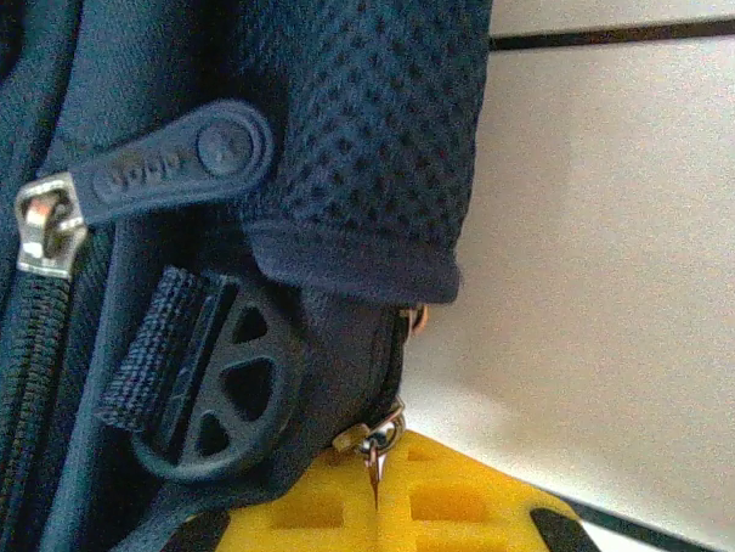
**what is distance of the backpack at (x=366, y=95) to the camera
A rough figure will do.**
6 cm

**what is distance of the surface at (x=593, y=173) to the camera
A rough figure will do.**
10 cm

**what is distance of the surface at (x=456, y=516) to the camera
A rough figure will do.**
7 cm

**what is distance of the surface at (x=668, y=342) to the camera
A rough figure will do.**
9 cm

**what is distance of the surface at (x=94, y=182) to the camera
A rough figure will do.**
8 cm

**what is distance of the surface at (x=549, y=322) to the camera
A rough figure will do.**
10 cm

